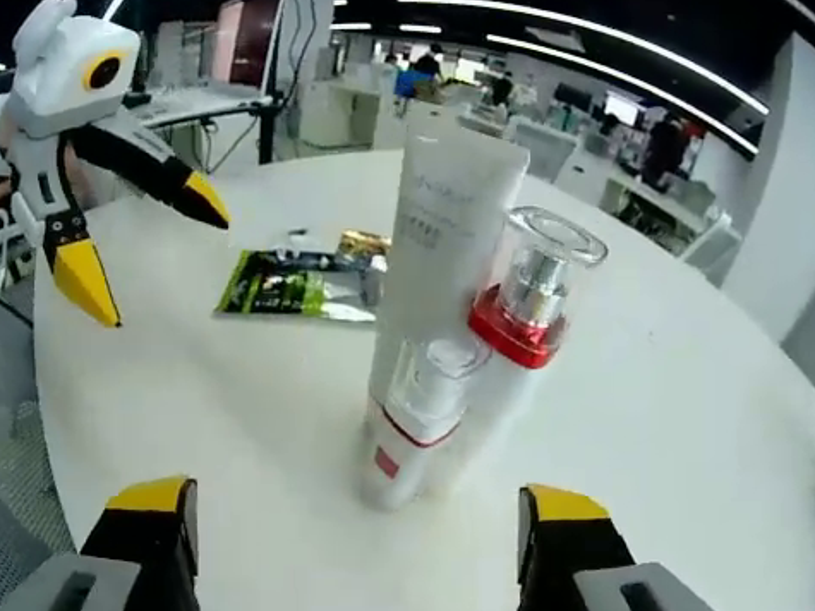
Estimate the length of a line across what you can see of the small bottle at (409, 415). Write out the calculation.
Physical size ≈ 3.1 cm
Opposite edges: (384, 403), (451, 435)
Size in pixels = √((451 - 384)² + (435 - 403)²) = 74 px
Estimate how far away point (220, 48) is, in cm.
65.5
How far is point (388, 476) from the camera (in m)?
0.164
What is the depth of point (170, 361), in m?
0.254
